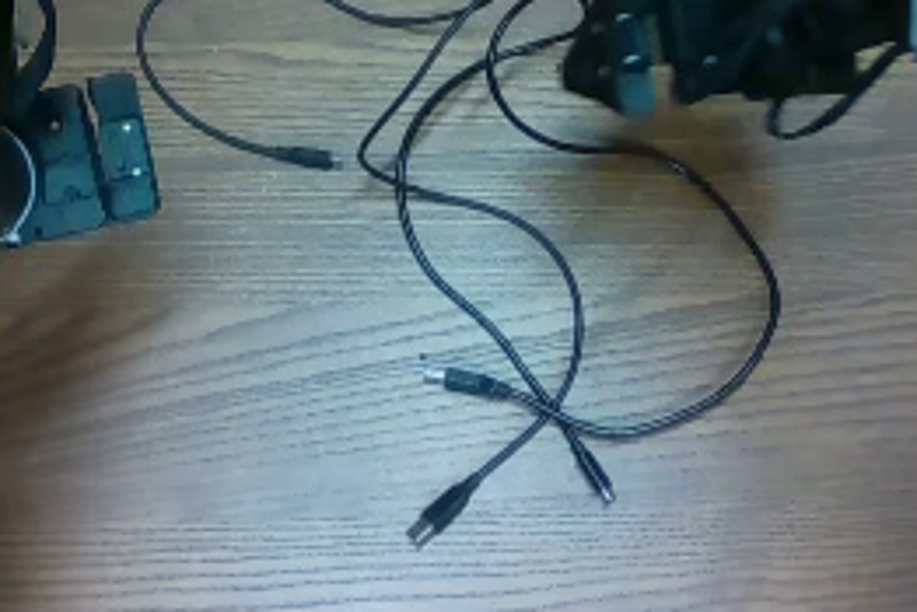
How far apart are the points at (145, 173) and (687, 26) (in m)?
0.259
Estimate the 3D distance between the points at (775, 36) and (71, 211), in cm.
32.4
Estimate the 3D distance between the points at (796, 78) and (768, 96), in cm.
1.6
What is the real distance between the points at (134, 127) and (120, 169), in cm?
2.0
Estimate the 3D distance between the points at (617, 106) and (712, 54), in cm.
5.1
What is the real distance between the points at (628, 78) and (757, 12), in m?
0.068
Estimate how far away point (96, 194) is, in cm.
70.1
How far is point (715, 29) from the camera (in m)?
0.750
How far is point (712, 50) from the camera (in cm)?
74.6
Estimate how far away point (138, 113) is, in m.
0.725
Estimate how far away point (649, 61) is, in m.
0.754
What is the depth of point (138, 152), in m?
0.720
